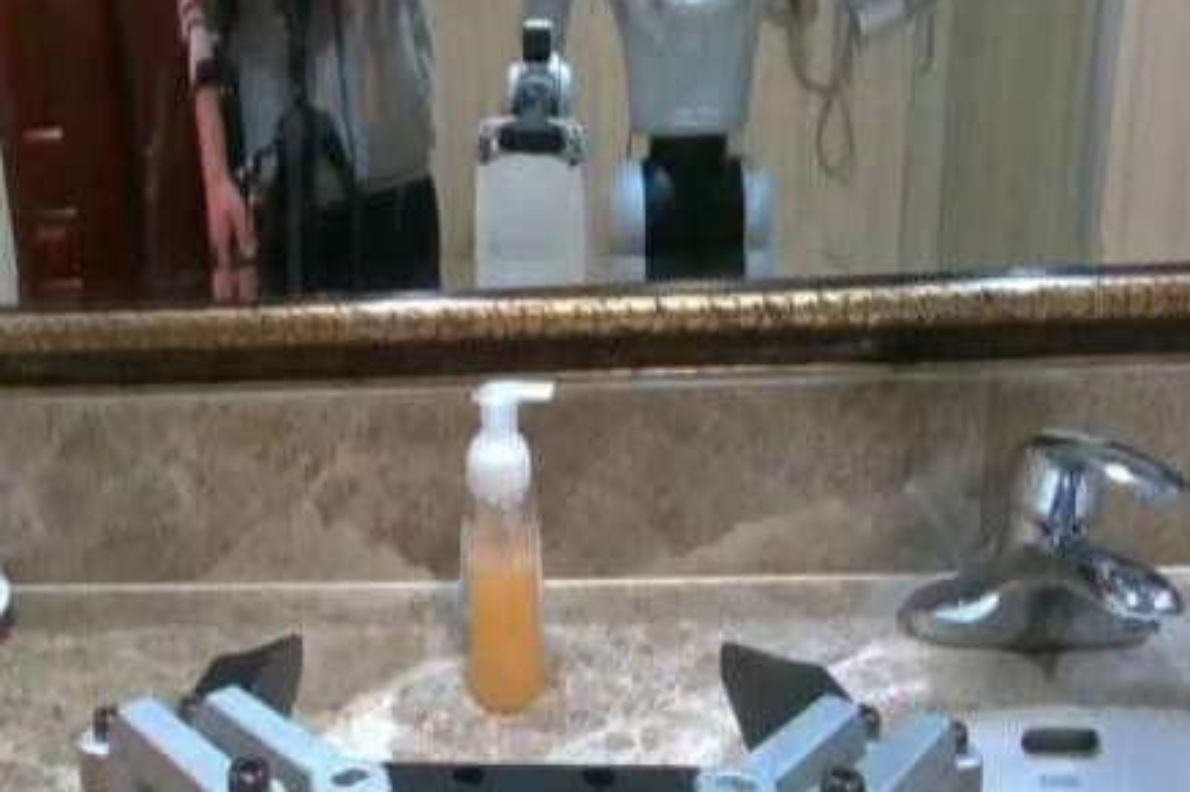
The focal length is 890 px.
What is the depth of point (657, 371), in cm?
58.2
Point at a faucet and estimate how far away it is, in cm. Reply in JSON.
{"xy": [1041, 591], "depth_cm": 50.7}
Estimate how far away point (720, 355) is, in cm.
58.0
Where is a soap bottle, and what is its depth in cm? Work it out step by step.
Position in the image: (502, 540)
Edge pixels: (461, 545), (540, 547)
Size in pixels = sqrt((540 - 461)**2 + (547 - 545)**2) = 79 px
Real size ~ 4.4 cm
Depth = focal length * real size / size in pixels = 890 * 4.4 / 79 = 49.6 cm
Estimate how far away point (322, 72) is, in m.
1.393
